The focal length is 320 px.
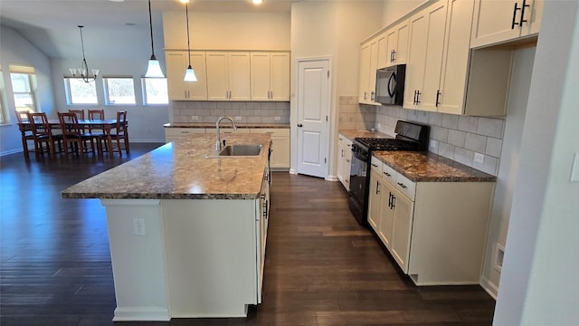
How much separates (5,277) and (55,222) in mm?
1220

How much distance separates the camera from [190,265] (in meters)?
2.07

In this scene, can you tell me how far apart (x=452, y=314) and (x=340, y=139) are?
3353 millimetres

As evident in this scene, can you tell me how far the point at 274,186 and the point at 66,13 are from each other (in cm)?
538

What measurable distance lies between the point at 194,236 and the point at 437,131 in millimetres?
2574

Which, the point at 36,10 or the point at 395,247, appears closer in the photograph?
the point at 395,247

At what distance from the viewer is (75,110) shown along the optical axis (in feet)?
30.1

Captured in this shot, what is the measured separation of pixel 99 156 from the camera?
7609 mm

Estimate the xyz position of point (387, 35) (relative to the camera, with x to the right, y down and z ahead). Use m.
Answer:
(1.19, -1.54, 3.82)

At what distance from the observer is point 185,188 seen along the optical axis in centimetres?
198

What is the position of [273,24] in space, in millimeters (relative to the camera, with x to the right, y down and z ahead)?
(-307, -2675, 6117)

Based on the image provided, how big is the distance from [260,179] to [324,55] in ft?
12.1

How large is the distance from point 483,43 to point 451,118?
98 centimetres

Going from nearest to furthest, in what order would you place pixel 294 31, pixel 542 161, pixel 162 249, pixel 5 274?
pixel 542 161 < pixel 162 249 < pixel 5 274 < pixel 294 31

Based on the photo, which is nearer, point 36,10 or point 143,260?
point 143,260

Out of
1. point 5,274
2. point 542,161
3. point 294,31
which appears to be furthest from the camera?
point 294,31

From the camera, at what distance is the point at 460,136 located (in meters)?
2.81

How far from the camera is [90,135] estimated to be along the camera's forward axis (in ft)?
25.1

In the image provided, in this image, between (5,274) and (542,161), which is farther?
(5,274)

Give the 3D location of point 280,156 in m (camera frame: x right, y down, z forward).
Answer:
(-0.17, -0.13, 6.14)

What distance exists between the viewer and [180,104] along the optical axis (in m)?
6.50

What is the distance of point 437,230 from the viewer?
2428 mm

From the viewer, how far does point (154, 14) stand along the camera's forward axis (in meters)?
6.16
